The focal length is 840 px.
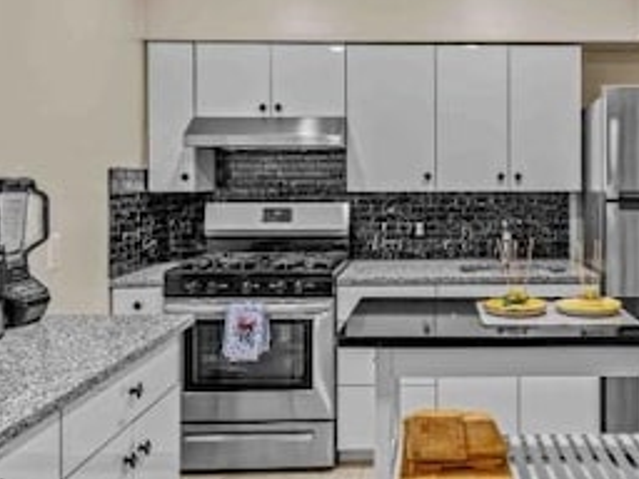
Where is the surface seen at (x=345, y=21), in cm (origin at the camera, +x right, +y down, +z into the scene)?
(14, -114, 433)

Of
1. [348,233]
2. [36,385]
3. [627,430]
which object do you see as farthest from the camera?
[348,233]

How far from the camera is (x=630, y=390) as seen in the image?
391 cm

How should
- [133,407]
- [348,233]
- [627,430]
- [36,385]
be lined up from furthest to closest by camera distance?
[348,233] > [627,430] > [133,407] > [36,385]

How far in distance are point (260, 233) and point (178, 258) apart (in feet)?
1.53

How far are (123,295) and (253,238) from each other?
2.93 ft

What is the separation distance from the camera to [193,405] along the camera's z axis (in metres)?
4.14

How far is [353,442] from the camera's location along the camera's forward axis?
4126 mm

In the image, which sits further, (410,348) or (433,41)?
(433,41)

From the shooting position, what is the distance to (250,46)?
4.42m

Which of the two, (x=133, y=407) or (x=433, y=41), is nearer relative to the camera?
(x=133, y=407)

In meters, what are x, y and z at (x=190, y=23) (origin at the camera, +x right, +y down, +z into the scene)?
(-0.65, -1.13, 4.44)

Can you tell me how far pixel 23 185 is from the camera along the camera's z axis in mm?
2763

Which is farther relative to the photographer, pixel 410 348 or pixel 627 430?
pixel 627 430

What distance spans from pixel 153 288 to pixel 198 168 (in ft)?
2.42

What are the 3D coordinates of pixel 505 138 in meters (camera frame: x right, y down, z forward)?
(0.98, -0.53, 4.32)

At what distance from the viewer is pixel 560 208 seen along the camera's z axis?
4655 mm

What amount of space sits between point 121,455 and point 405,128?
8.15 feet

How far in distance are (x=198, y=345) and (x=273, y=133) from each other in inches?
43.7

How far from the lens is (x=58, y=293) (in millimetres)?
3610

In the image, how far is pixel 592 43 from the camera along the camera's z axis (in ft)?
14.0

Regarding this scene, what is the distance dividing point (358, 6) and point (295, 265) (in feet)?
4.51

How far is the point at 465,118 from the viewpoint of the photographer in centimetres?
433
